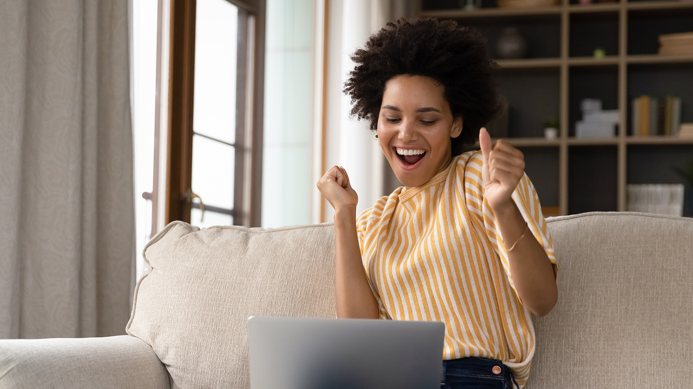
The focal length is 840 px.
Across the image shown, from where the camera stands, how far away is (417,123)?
164cm

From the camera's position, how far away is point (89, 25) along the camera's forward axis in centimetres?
237

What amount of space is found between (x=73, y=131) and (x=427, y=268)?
1.22m

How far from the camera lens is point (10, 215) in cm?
209

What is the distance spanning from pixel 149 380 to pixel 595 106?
11.1 ft

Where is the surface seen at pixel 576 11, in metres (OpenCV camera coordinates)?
(1.19, -0.95, 4.43)

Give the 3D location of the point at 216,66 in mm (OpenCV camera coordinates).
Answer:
(-504, -493, 3251)

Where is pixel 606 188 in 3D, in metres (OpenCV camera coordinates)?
(1.40, -0.03, 4.61)

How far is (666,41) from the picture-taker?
438cm

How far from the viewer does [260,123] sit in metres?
3.54

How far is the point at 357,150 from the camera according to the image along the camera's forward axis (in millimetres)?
3894

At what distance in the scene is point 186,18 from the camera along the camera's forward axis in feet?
9.77

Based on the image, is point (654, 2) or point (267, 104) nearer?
point (267, 104)

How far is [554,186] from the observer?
15.4 feet

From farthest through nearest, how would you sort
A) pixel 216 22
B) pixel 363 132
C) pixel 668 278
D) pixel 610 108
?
1. pixel 610 108
2. pixel 363 132
3. pixel 216 22
4. pixel 668 278

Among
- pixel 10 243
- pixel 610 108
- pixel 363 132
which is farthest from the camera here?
pixel 610 108

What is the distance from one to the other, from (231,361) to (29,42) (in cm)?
110

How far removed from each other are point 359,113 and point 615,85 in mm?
3176

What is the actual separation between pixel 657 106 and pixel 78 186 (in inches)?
125

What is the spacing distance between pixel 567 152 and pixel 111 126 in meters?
2.69

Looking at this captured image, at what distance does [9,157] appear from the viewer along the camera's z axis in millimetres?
2085

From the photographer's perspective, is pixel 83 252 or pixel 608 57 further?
pixel 608 57

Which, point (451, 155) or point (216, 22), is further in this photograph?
point (216, 22)
